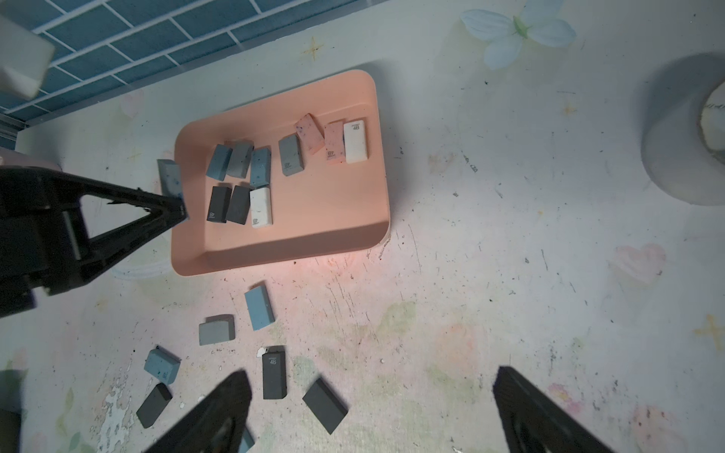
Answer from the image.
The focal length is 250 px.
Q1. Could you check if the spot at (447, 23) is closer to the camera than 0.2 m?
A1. No.

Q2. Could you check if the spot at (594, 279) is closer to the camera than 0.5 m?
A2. Yes.

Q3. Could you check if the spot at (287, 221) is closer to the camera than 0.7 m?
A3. Yes.

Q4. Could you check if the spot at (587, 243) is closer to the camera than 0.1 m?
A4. No.

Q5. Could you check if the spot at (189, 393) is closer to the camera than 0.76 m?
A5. Yes.

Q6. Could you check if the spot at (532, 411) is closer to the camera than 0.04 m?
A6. No.

